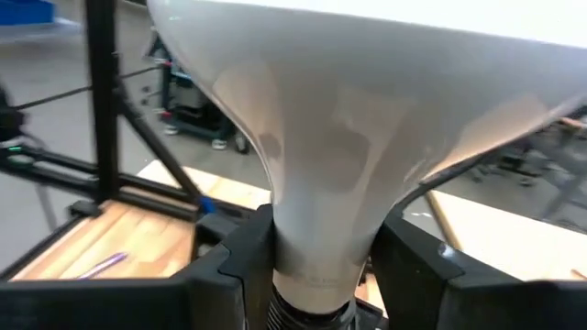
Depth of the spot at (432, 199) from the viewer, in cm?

about 86.4 centimetres

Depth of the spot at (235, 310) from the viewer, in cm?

about 5.3 centimetres

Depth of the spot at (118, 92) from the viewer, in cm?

about 48.6 centimetres

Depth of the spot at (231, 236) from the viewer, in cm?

about 7.9 centimetres

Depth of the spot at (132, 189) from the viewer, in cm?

about 58.0 centimetres

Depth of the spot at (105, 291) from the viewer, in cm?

about 3.4 centimetres

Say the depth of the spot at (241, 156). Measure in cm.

about 224.1 centimetres

